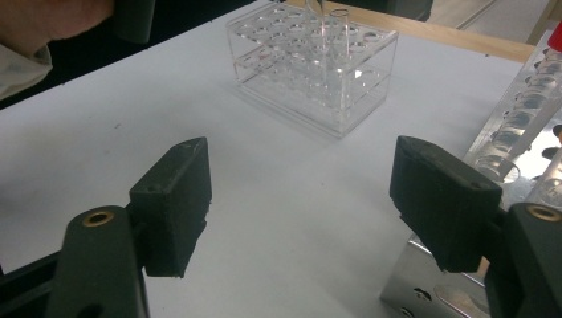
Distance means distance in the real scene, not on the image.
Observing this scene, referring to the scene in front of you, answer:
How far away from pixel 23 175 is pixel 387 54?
418 millimetres

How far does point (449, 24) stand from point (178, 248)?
95.55 inches

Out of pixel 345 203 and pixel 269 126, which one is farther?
pixel 269 126

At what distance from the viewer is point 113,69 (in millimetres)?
408

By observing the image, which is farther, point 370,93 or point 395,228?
point 370,93

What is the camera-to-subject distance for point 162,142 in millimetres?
291

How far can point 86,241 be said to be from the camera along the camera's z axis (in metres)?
0.060

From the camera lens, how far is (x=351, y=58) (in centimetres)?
23.4

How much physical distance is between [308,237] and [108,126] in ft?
0.836

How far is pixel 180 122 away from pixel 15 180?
0.522 ft

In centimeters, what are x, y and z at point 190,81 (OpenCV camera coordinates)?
(-11.6, -9.9, 36.8)

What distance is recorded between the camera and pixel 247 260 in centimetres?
19.9

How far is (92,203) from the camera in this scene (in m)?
0.244

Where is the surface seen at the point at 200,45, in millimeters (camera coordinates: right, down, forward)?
(-122, -173, 438)

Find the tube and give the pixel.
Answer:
(326,33)

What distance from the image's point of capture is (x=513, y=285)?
2.43 inches

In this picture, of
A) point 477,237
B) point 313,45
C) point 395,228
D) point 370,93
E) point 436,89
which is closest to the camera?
point 477,237

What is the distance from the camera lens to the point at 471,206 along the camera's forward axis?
2.70 inches
